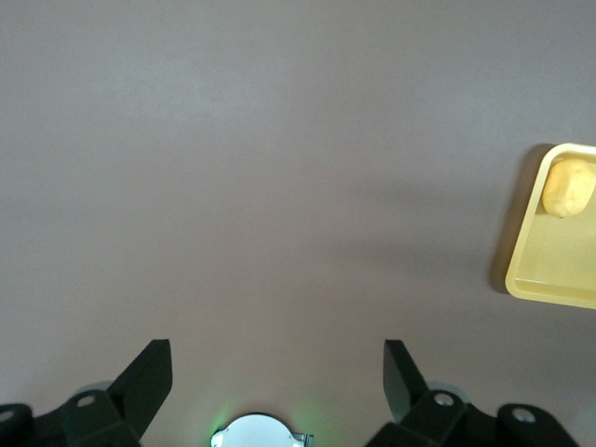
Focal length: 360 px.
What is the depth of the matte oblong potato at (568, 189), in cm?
55.2
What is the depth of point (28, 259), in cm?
65.8
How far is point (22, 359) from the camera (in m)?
0.710
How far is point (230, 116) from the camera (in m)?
0.582
